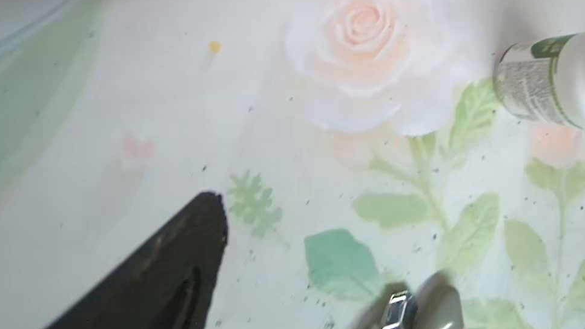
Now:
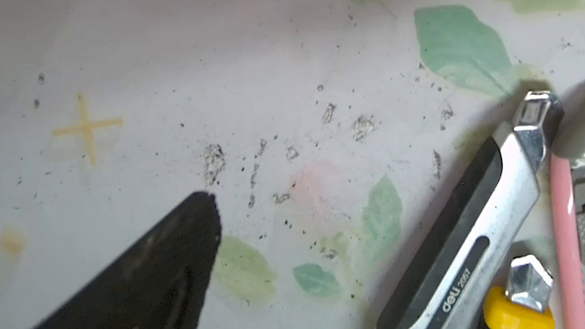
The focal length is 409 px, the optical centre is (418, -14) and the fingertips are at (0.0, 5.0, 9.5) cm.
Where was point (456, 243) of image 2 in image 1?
out of view
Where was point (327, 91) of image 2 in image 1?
[224, 325]
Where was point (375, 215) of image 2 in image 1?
out of view
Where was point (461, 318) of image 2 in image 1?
out of view
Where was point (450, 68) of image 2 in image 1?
[332, 284]
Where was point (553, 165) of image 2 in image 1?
out of view
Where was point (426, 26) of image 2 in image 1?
[314, 251]
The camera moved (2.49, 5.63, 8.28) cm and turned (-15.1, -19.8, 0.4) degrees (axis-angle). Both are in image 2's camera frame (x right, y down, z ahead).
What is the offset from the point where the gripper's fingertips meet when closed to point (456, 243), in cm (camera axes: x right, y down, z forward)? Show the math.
Same point in image 1: out of view, so can't triangulate
Depth ~ 16.6 cm
Right of the camera ~ 1.5 cm
Down from the camera ~ 9.8 cm
From the fingertips = (right, down, depth) - fingertips = (1.5, 9.8, 16.6) - (0.0, 5.0, 9.5) = (1.5, 4.8, 7.1) cm
Between the fingers? no
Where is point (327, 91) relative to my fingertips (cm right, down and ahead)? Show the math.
Same point in image 1: (224, 325)
Lens distortion: small
Without the rotation = (224, 325) rotated by (15.1, 19.8, -0.4) degrees = (396, 154)
Parallax in x = 396 - 327 = 69 px
Pixels from centre = 396 - 418 = -22 px
Depth = (focal length * move right - pixels from centre * move ahead) / parallax = (409 * 2.49 - (-22) * 8.28) / 69 = (1018.41 - (-182.16)) / 69 = 1200.57 / 69 = 17.4 cm
Right of the camera ~ -3.9 cm
Down from the camera ~ 4.2 cm
From the fingertips = (right, down, depth) - fingertips = (-3.9, 4.2, 17.4) - (0.0, 5.0, 9.5) = (-3.9, -0.8, 7.9) cm
Between the fingers? no
